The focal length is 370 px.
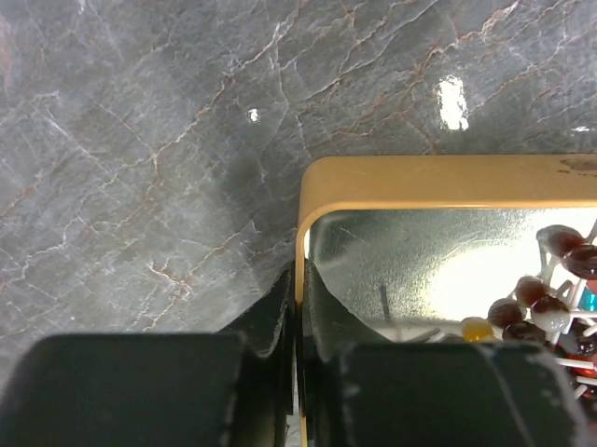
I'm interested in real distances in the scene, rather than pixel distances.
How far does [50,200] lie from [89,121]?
38 millimetres

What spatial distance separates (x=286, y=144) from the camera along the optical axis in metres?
0.134

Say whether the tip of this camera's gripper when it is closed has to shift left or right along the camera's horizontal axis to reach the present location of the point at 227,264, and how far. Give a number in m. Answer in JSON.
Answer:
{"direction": "left", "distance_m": 0.031}

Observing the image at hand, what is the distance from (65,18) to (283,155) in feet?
0.273

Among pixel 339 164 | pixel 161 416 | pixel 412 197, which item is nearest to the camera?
pixel 161 416

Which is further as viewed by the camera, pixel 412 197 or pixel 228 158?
pixel 228 158

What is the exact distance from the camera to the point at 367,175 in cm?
11.9

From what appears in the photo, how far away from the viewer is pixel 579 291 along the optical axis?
151 mm

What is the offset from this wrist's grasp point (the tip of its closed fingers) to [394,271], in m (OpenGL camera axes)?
(0.040, -0.001, -0.007)

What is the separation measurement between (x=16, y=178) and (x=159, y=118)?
63mm

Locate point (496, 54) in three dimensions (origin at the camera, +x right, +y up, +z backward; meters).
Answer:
(0.065, 0.057, -0.121)

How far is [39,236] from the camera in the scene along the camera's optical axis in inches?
5.92

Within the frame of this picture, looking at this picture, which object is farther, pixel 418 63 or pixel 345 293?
pixel 345 293

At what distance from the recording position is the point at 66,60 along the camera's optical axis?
123 millimetres

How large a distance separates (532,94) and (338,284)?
0.335ft

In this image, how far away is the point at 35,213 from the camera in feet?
0.479

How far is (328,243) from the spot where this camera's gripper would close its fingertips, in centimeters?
1.6

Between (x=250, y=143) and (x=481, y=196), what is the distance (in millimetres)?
80

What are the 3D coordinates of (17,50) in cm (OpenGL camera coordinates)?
(-9.6, 5.9, -12.2)

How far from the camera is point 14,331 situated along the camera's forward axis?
0.561 feet

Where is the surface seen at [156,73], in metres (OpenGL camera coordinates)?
(-0.051, 0.052, -0.124)

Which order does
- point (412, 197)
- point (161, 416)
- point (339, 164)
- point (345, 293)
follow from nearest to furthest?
point (161, 416)
point (412, 197)
point (339, 164)
point (345, 293)

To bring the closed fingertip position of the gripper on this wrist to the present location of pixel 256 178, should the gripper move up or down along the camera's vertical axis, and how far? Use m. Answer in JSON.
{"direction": "up", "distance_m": 0.036}

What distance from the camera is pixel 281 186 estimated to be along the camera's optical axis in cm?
14.1

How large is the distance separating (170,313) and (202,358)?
145 millimetres

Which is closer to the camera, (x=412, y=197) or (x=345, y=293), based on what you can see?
(x=412, y=197)

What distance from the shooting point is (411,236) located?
15.0 cm
